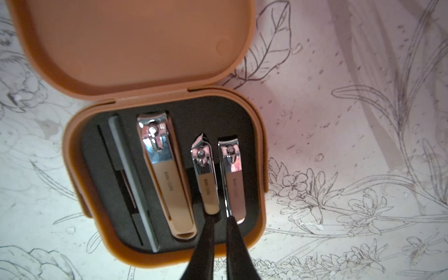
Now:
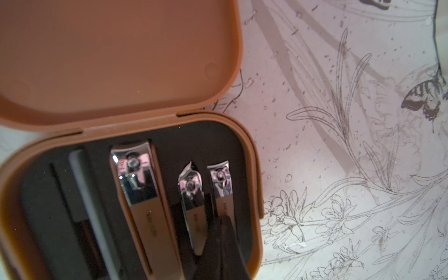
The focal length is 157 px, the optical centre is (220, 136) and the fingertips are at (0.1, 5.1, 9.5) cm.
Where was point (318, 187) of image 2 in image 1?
[351, 175]
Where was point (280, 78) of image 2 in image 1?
[334, 47]
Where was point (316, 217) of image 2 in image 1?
[340, 205]
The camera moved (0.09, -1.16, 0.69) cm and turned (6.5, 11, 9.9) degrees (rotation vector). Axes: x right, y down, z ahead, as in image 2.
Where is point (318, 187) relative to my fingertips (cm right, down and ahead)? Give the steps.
In image 1: (351, 175)
Lens distortion: small, but non-square pixels can throw off triangulation
Estimated depth ≈ 12.7 cm
Right of the camera ≈ 7.9 cm
Down from the camera ≈ 3.8 cm
From the fingertips = (right, down, depth) − fingertips = (7.9, 3.8, 12.7) − (0.1, 5.1, 9.5) = (7.8, -1.3, 3.2) cm
Between the fingers? no
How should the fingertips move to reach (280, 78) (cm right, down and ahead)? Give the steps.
In image 1: (334, 47)
Lens distortion: small, but non-square pixels can throw off triangulation
Estimated depth ≈ 10.2 cm
Right of the camera ≈ 3.9 cm
Down from the camera ≈ -3.5 cm
From the fingertips = (right, down, depth) − fingertips = (3.9, -3.5, 10.2) − (0.1, 5.1, 9.5) = (3.8, -8.6, 0.7) cm
Between the fingers? no
